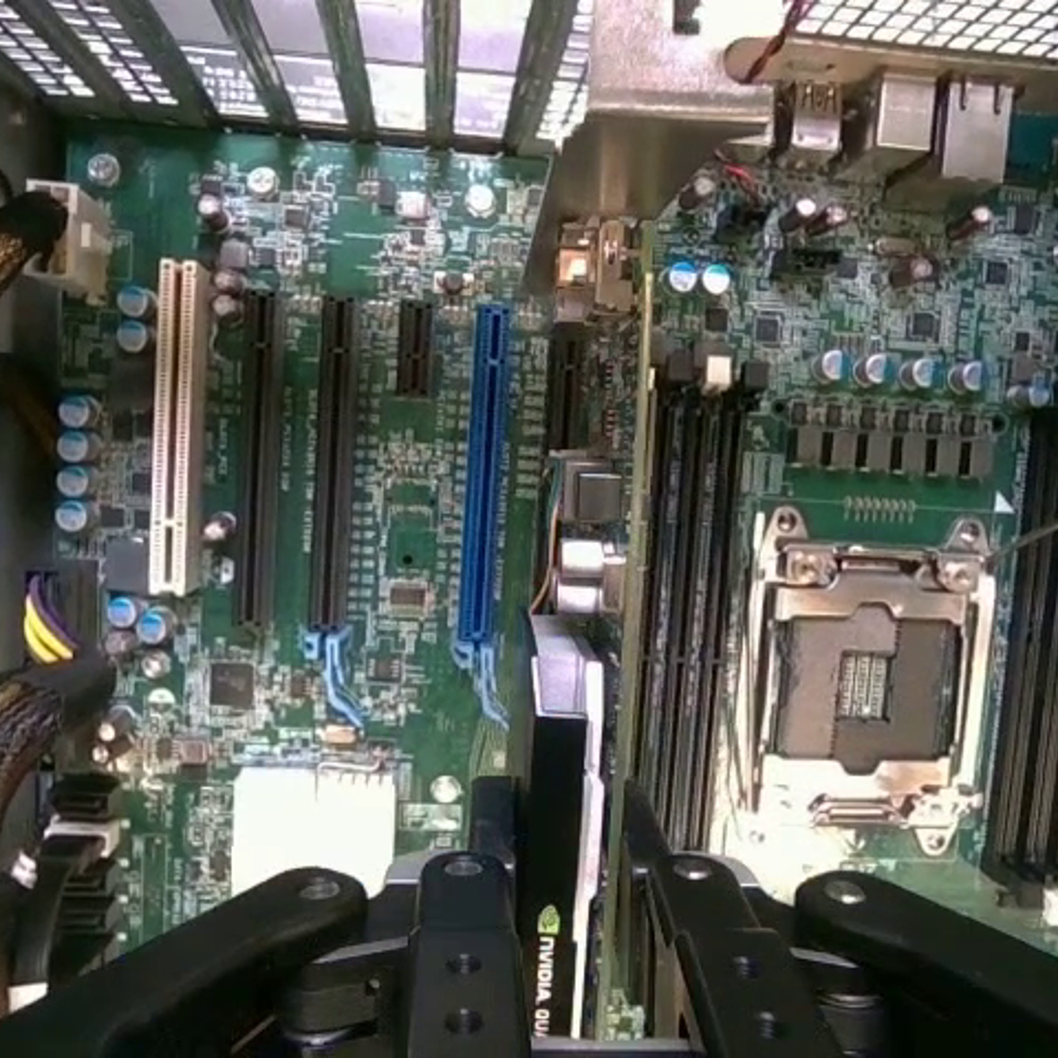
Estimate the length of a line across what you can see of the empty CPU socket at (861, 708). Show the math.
Actual span ≈ 8.2 cm
Edge pixels: (851, 824), (876, 550)
Span in pixels = √((876 − 851)² + (824 − 550)²) = 275 px
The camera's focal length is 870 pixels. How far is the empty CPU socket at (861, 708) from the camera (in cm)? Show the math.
Distance = focal length × actual span ÷ span in pixels = 870 × 8.2 ÷ 275 = 25.9 cm
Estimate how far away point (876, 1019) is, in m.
0.098
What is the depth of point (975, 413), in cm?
25.1
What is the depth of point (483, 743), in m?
0.248
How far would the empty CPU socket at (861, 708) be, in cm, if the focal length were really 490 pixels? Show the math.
Distance = focal length × actual span ÷ span in pixels = 490 × 8.2 ÷ 275 = 14.6 cm
